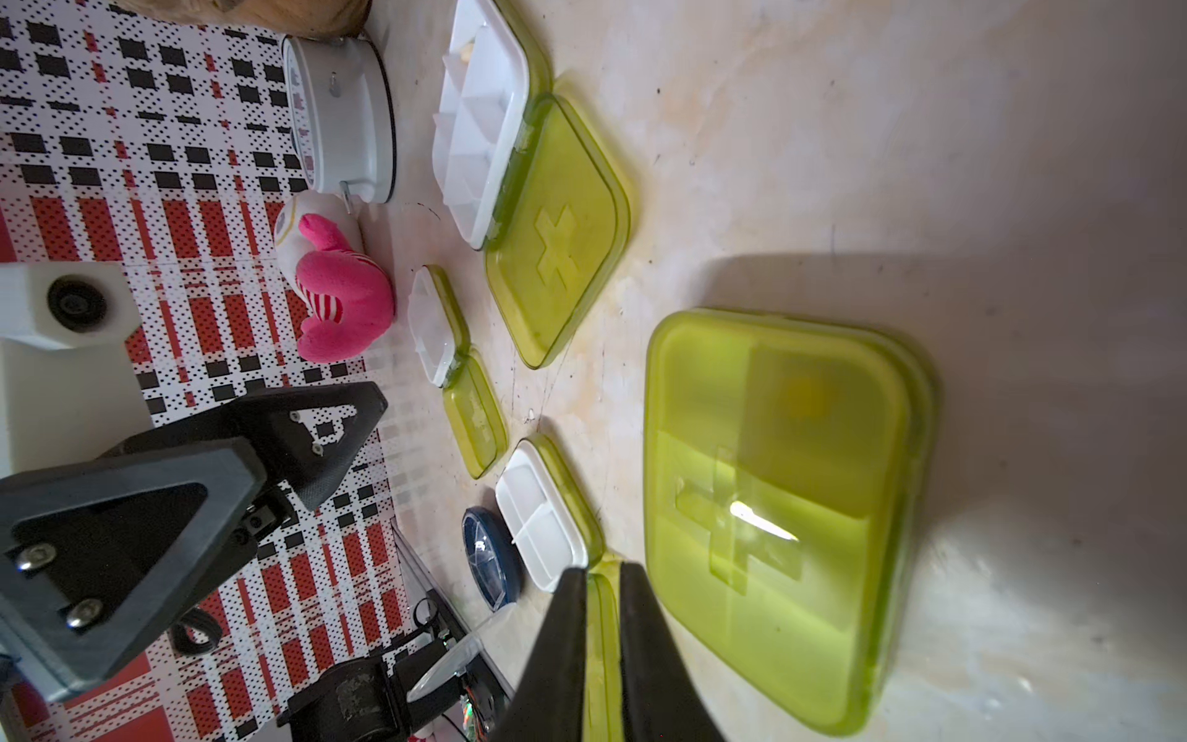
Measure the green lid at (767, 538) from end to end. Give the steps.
Physical size ≈ 9.6 cm
Edges: (746, 678), (801, 322)
Size in the image = √((801 - 746)² + (678 - 322)²) = 360 px
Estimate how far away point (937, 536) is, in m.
0.094
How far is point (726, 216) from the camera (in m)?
0.119
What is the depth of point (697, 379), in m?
0.114
